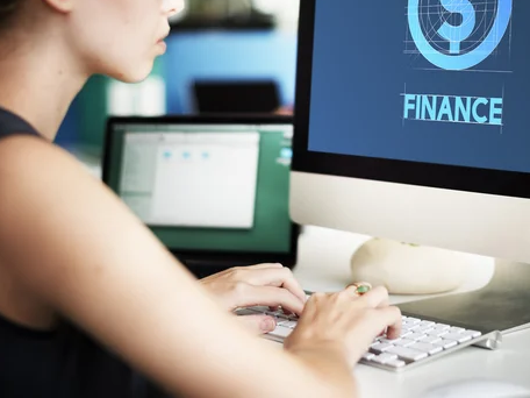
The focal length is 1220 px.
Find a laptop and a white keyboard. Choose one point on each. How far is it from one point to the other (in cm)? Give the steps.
Laptop: pixel (207, 186), depth ~ 157.1 cm
White keyboard: pixel (401, 348), depth ~ 112.0 cm
Difference across the image ~ 26.0 cm
Depth difference = 157.1 - 112.0 = 45.1 cm
Total distance = sqrt(difference across the image**2 + depth difference**2) = sqrt(26.0**2 + 45.1**2) = 52.1 cm
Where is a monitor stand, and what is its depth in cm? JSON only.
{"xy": [506, 299], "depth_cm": 131.2}
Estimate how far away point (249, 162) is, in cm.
157.2
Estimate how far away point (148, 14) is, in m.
1.113
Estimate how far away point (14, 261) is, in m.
0.934
